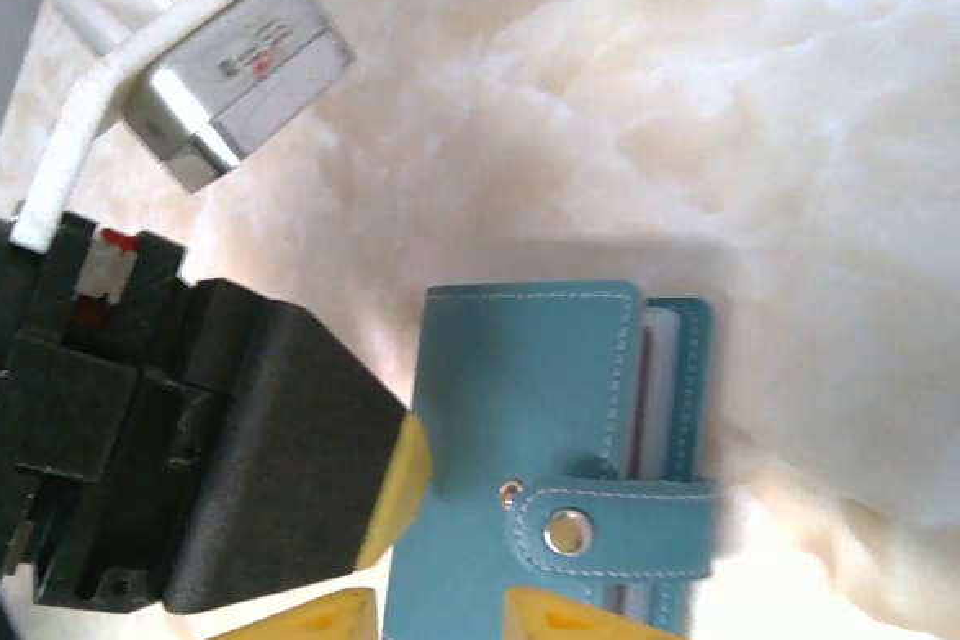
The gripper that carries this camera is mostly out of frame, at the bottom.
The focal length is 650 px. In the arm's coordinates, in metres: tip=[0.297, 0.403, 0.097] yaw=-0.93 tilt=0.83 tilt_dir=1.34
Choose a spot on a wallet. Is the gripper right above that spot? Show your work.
Wallet: pixel (525, 418)
Where the gripper would land: (577, 572)
Gap right in the image ≈ -0.016 m
Gap up in the image ≈ 0.034 m
Image right, in the arm's axes = (cos(yaw), sin(yaw)) = (cos(-0.93), sin(-0.93)) = (0.598, -0.802)
Image up, in the arm's axes = (-sin(yaw), cos(yaw)) = (0.802, 0.598)
Move = gap right × image right + gap up × image up = -0.016 × (0.598, -0.802) + 0.034 × (0.802, 0.598) = (0.018, 0.033) m
Target = tip + move = (0.297, 0.403) + (0.018, 0.033) = (0.315, 0.436) m
Length of the move = √(0.018² + 0.033²) = 0.038 m
Lined up (within 0.02 m)? 0.038 ≥ 0.02, so no
